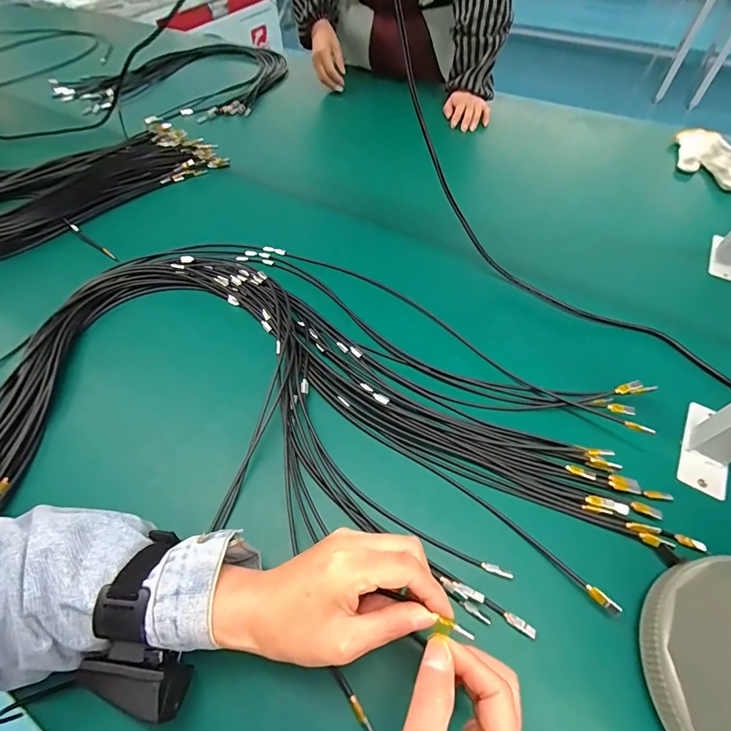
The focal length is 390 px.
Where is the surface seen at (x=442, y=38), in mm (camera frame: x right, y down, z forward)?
(189, -795, 938)

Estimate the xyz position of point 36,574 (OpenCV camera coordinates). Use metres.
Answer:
(-0.209, 0.133, 0.245)

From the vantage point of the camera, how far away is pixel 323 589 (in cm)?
21.6

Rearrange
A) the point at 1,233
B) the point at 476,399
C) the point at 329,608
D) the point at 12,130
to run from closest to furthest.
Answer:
the point at 329,608 → the point at 476,399 → the point at 1,233 → the point at 12,130

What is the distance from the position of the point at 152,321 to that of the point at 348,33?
100.8cm

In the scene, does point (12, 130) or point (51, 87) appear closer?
point (12, 130)

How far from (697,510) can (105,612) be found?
0.470 m

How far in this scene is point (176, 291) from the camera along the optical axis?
20.88 inches

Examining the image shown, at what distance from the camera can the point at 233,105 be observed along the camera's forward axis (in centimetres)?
88.0

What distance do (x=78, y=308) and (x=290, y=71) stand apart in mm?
951

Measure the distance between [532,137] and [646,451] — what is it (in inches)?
27.34

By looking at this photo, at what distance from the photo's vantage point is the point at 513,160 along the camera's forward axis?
73.7 cm

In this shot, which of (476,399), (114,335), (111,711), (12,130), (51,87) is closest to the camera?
(111,711)

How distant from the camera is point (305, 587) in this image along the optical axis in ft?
0.719

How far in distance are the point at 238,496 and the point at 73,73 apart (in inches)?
51.14

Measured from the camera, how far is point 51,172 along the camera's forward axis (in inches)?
26.23

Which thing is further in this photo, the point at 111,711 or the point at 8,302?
the point at 8,302

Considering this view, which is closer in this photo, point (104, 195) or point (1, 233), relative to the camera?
point (1, 233)

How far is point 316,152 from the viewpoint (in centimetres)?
93.1

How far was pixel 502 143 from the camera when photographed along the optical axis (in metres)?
0.787

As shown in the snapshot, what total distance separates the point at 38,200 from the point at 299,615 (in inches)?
29.20

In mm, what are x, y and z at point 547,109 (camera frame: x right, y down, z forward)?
(398, -561, 845)

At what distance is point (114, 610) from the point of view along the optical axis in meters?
0.241
